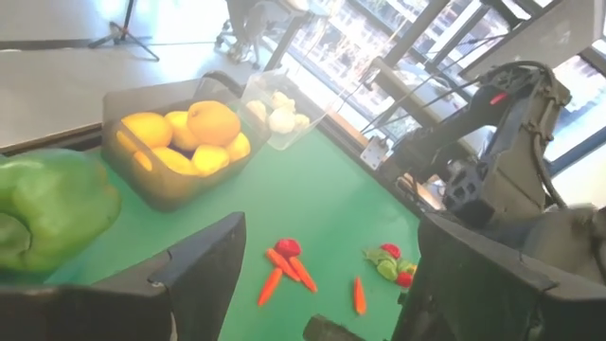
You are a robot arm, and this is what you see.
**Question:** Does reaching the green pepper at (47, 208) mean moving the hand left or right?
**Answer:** Left

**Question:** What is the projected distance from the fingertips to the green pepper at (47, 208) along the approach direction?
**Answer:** About 67 mm

